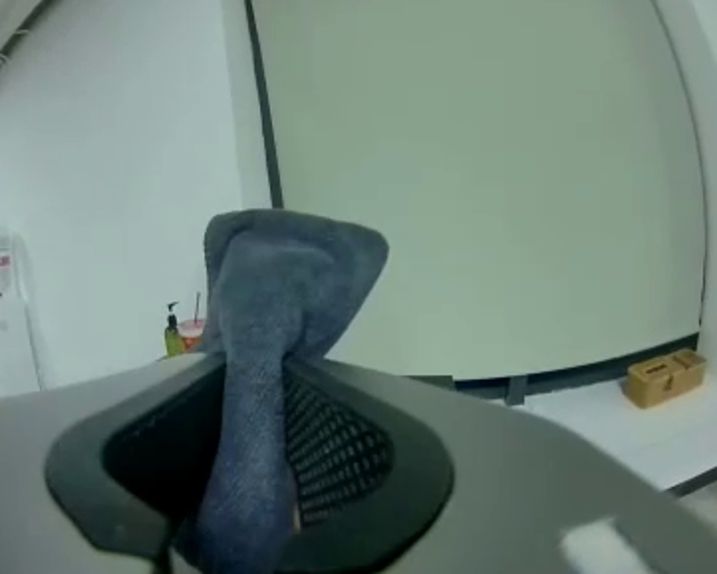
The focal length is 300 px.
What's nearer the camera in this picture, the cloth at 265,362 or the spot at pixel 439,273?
the cloth at 265,362
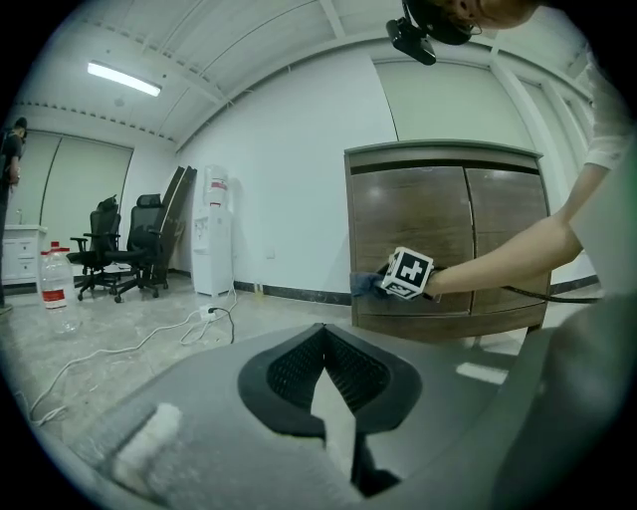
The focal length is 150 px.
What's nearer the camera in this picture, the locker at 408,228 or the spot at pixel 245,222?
the locker at 408,228
